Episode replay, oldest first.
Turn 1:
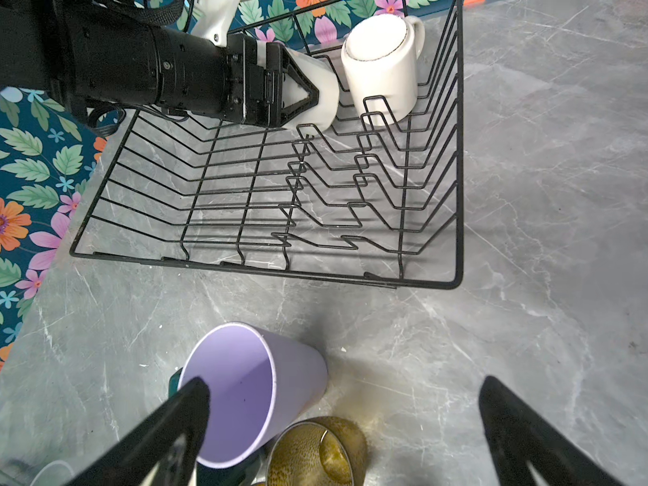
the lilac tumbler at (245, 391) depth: 0.272 m
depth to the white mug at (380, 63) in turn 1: 0.278 m
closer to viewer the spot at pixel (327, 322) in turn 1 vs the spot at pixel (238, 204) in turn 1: the spot at pixel (327, 322) in turn 1
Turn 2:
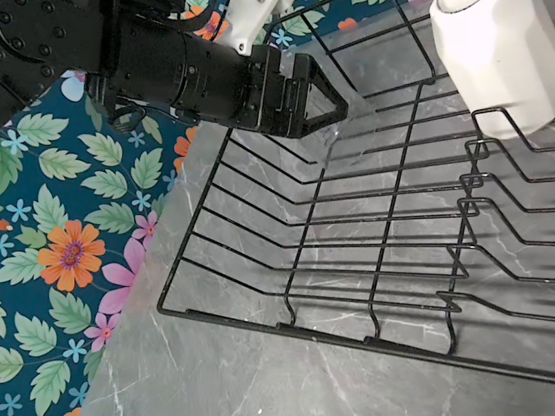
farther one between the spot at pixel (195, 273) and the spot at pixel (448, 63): the spot at pixel (195, 273)
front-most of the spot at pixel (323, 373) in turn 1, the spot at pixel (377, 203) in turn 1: the spot at pixel (323, 373) in turn 1
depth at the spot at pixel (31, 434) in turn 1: 0.446 m
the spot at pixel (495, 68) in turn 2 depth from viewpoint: 0.311 m
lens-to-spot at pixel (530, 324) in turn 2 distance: 0.314 m
